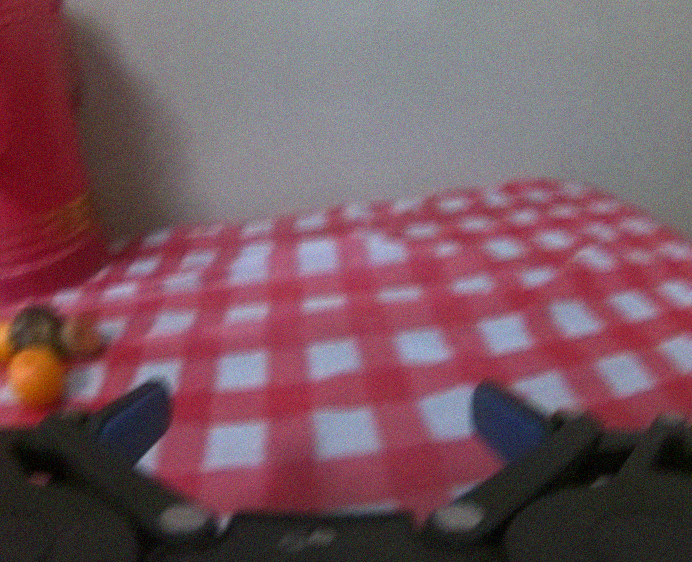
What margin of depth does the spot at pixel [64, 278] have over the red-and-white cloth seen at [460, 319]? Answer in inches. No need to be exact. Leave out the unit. 3
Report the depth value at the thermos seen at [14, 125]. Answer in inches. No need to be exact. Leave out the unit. 12
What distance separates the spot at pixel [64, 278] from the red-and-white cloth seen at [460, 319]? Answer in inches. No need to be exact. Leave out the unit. 14
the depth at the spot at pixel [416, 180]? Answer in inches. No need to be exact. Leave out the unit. 21
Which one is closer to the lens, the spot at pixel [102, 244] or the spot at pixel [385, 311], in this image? spot at pixel [385, 311]
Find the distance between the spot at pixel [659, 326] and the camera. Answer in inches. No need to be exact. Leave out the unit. 11
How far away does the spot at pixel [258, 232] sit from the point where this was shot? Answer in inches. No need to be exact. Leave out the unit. 19
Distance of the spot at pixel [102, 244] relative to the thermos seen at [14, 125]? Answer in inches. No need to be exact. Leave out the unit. 6
